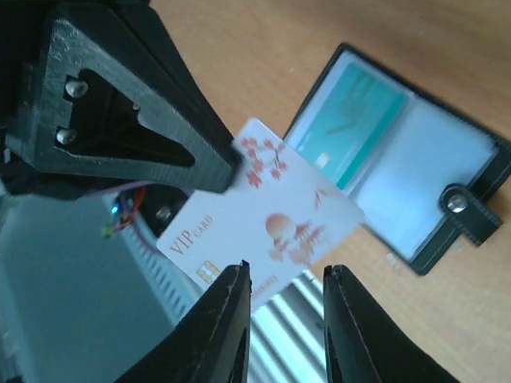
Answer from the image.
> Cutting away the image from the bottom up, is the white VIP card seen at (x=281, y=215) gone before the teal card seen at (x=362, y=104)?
Yes.
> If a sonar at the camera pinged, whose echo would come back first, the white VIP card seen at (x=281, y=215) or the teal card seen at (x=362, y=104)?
The white VIP card.
